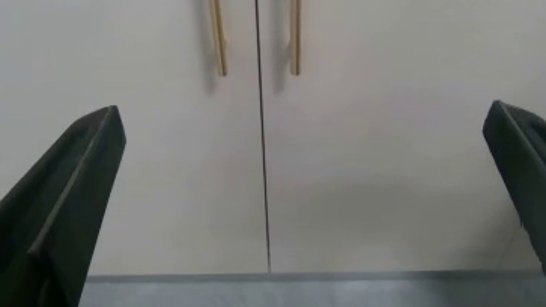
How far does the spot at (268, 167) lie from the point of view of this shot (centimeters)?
74.9 centimeters
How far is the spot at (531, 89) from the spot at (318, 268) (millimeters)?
502 millimeters
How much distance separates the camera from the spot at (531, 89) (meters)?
0.632 meters
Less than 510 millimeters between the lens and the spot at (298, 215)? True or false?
false
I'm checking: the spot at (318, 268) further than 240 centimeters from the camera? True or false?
false
